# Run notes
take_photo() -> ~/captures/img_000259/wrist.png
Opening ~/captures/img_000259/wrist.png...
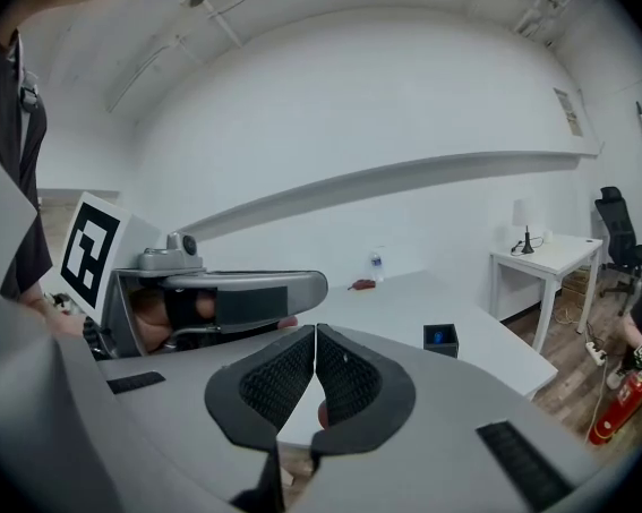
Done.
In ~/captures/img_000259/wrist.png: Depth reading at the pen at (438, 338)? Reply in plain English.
Depth: 338 mm.

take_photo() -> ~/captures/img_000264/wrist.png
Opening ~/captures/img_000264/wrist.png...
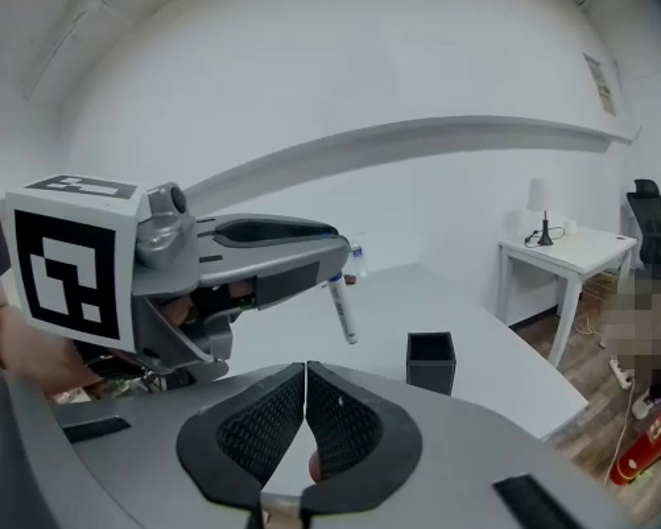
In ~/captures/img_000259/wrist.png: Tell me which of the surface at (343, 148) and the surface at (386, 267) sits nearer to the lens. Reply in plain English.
I'd say the surface at (343, 148).

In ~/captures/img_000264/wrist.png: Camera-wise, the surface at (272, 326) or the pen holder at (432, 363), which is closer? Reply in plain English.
The nearer one is the pen holder at (432, 363).

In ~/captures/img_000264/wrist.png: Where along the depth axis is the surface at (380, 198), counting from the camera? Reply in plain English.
Roughly 971 mm from the viewpoint.

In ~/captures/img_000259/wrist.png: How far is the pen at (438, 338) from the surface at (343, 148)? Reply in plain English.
The distance is about 937 mm.

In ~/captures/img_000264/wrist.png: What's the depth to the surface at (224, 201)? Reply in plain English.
Approximately 944 mm.

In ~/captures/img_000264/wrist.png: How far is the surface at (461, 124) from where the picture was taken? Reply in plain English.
It's roughly 845 mm from the lens.

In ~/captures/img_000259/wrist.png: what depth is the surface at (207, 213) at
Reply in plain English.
Looks like 1034 mm.

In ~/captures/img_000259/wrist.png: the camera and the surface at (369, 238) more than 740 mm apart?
Yes.

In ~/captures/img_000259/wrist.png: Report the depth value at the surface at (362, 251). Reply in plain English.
Estimated at 1085 mm.

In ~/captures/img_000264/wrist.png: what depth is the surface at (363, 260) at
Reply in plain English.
I'd say 1043 mm.

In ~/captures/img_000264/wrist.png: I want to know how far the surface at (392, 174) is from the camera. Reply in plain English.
It's roughly 939 mm from the lens.

